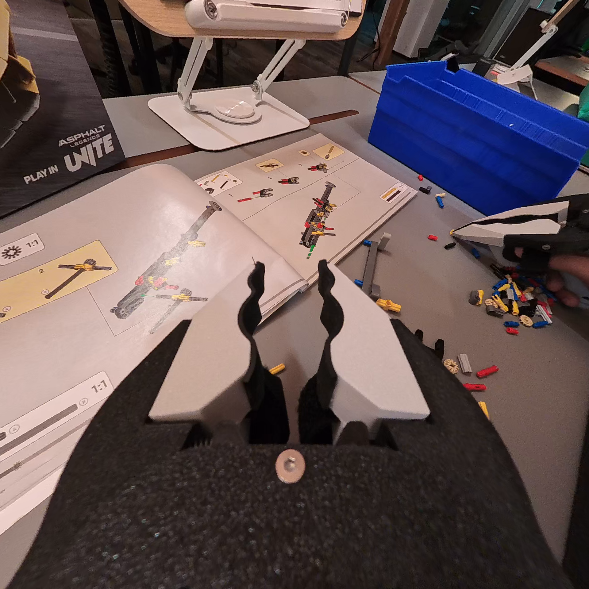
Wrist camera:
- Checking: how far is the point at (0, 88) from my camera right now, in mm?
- 185 mm
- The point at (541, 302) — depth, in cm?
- 28.2 cm
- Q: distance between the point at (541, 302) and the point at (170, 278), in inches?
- 15.5 in
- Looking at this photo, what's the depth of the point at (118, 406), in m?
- 0.064 m
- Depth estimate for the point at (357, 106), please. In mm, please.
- 536 mm
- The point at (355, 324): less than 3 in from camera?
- no
